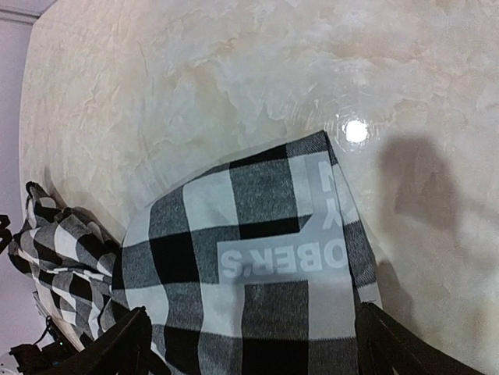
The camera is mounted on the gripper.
Question: Please estimate how far the cloth seen at x=248, y=265 lies ahead of the gripper tips along its pointing axis.
(A) 8.7 centimeters
(B) 5.9 centimeters
(C) 4.1 centimeters
(D) 2.8 centimeters
Answer: B

Question: How far to the left or right of where the gripper is pointing is the cloth seen at x=248, y=265?
Answer: left 0.2 centimeters

